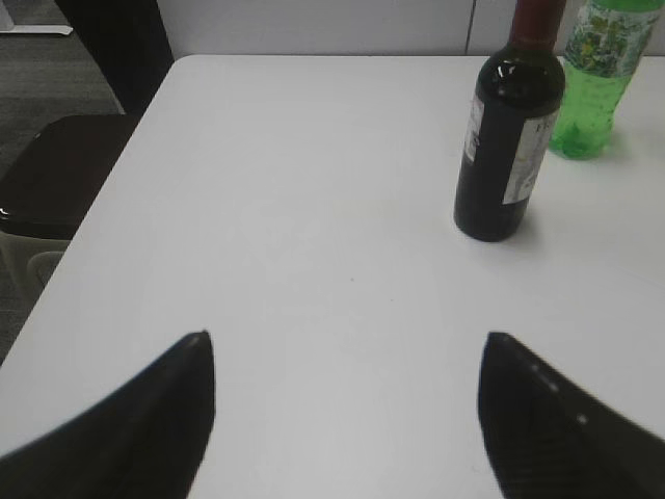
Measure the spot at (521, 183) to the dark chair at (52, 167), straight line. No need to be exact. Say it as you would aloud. Six hundred eighty-five millimetres
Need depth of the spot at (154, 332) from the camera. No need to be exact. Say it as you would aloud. Three hundred eighty-four millimetres
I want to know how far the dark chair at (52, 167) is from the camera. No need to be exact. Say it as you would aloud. Seven hundred sixty-nine millimetres
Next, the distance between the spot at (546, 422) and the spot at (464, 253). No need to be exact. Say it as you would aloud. Three hundred forty-five millimetres
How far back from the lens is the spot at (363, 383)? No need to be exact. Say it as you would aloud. Three hundred fifty millimetres
